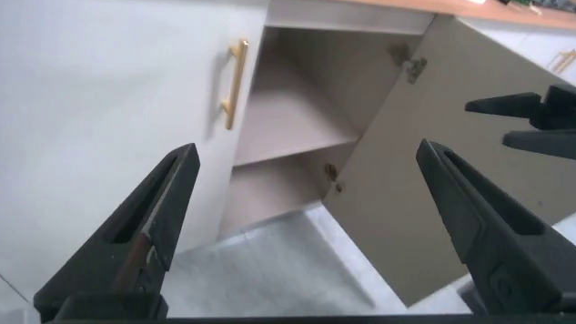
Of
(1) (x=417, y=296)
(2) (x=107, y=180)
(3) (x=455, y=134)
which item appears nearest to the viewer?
(2) (x=107, y=180)

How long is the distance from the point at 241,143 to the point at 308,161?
38.9cm

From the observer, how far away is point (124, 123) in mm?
386

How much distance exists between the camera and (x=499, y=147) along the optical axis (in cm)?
54.9

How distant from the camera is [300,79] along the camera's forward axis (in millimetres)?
917

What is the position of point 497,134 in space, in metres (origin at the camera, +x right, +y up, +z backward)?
(0.385, 0.051, -0.545)

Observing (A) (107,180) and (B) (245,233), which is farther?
(B) (245,233)

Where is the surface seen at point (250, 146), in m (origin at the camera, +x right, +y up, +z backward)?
(-0.083, 0.033, -0.661)

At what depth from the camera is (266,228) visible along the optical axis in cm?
98.2

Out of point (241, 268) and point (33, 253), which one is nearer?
point (33, 253)

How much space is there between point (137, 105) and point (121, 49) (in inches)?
3.04

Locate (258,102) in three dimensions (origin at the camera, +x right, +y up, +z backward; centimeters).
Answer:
(-7.7, 15.6, -77.9)

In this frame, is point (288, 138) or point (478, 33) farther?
point (288, 138)

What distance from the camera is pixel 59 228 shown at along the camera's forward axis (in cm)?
47.0

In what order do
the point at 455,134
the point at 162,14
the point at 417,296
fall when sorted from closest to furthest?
the point at 162,14 → the point at 455,134 → the point at 417,296

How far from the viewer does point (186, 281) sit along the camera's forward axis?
0.800 m

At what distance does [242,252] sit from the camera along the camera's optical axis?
0.905m

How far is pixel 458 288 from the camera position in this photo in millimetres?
1010

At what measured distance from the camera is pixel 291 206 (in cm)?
93.0

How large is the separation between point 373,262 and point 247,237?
0.391 metres

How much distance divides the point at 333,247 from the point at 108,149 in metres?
0.789

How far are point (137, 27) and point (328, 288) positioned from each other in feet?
2.777

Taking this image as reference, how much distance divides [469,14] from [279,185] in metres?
0.655
